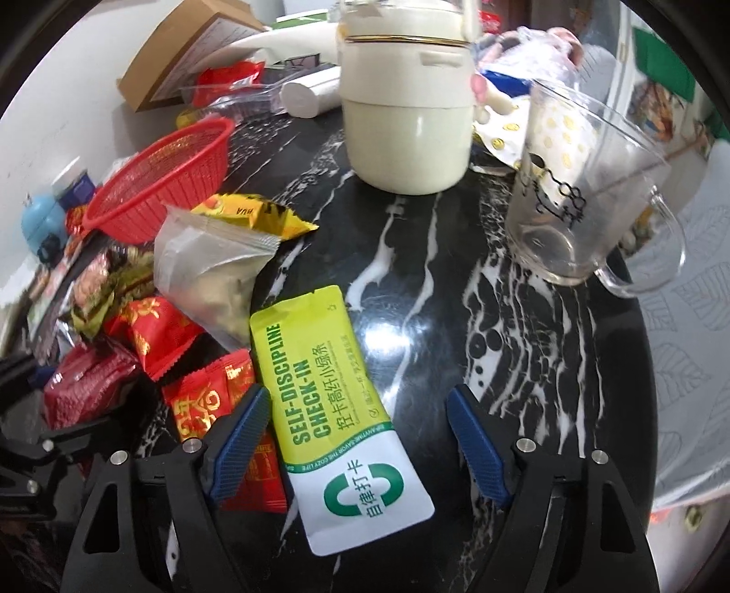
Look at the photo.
how far away is the yellow-green sachet at pixel [338, 411] from the camera in this shot
(Unit: mm) Answer in a sentence.

In this image, the depth of the yellow-green sachet at pixel [338, 411] is roughly 113 millimeters.

How far away does the black marble table at pixel [456, 297] sit from the point where this was shot (mm)? Answer in a sentence.

Seen from the camera, the black marble table at pixel [456, 297] lies at a depth of 150 millimeters.

Quick one: depth of the spot at [329, 342] (mm)? Answer in a sentence.

Along the camera's viewing axis, the spot at [329, 342] is 131 millimeters out.

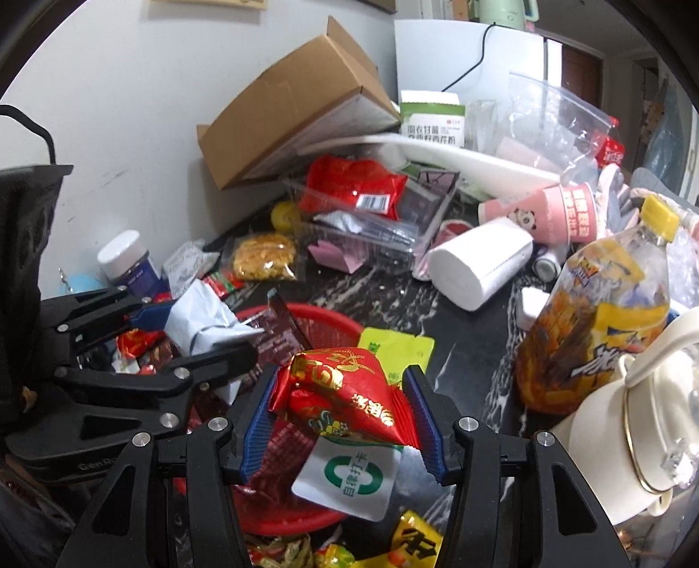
how far away is the white packet at pixel [207, 320] from the camera in this shot
(Unit: mm) Answer in a sentence.

In this image, the depth of the white packet at pixel [207, 320] is roughly 133 millimeters.

How far away does the paper roll at pixel [478, 266] sit from the point where this was shot (mm)? Answer in a sentence.

Seen from the camera, the paper roll at pixel [478, 266] lies at a depth of 255 millimeters.

Quick one: depth of the cardboard box at pixel [300, 106] (mm)? Answer in a sentence.

Along the camera's viewing axis, the cardboard box at pixel [300, 106] is 250 millimeters out.

